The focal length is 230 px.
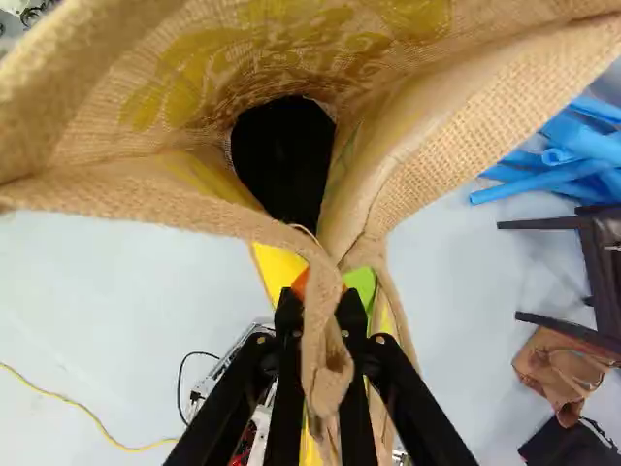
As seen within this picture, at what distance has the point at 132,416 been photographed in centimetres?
111.2

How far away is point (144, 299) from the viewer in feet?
3.595

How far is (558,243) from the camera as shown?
1.045m

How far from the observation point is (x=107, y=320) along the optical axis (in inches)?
43.24

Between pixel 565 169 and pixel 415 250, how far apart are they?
59.8cm

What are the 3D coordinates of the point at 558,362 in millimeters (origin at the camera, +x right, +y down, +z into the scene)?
(974, 494, 927)

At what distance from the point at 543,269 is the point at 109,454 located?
2.293m

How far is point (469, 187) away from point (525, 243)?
37.5cm

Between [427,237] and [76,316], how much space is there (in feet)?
5.626

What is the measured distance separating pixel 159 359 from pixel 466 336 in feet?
4.771

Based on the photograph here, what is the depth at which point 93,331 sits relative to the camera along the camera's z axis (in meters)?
1.099

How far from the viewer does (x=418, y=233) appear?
105.7 centimetres

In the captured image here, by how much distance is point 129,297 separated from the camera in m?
1.096

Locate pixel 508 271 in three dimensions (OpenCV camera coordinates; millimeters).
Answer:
(860, 133, 1058)

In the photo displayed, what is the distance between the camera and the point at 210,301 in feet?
3.598

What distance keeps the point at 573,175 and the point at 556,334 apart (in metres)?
0.669

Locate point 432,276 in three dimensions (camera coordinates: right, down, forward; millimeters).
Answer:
(511, 155, 1065)

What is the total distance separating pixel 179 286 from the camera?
1094 millimetres
